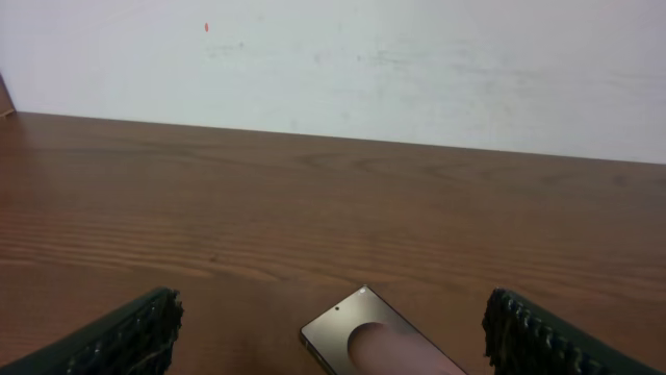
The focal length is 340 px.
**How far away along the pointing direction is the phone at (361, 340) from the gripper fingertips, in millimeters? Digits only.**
116

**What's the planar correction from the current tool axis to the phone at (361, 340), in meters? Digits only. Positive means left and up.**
[-0.021, -0.154]

